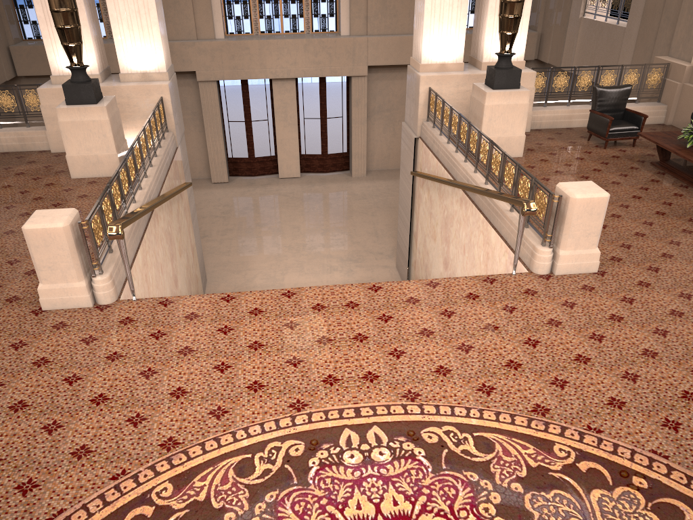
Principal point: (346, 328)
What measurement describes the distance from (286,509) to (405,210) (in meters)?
8.48

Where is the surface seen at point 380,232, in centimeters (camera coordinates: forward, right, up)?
(1402, 80, 225)

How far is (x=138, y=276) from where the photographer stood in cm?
636

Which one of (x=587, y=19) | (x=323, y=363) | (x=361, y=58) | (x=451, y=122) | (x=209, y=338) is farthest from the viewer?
(x=361, y=58)

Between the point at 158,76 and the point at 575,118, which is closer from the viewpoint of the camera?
the point at 158,76

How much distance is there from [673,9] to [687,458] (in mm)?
10290

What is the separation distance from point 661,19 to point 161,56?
907 cm

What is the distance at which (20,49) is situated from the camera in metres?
14.5

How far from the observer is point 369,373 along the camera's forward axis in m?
4.60

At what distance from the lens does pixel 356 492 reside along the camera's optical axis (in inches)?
143

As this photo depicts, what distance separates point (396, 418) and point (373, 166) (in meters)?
14.6

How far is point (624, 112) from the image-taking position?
9579 millimetres

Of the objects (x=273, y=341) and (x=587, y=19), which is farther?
(x=587, y=19)

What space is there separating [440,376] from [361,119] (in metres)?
13.3

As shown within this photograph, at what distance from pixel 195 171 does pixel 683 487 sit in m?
16.0

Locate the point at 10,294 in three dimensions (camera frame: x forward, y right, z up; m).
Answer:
(5.69, -3.20, 0.33)

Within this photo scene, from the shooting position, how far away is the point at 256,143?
55.2 ft

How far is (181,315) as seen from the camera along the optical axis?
5341 millimetres

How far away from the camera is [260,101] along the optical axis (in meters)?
16.3

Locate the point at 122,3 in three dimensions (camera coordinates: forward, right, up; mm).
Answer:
(8748, -3282, 4773)

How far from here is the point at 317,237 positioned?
13.8 m

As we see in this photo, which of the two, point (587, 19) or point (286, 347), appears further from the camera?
point (587, 19)

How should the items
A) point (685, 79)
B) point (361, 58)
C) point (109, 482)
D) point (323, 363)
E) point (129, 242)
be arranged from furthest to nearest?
point (361, 58) → point (685, 79) → point (129, 242) → point (323, 363) → point (109, 482)
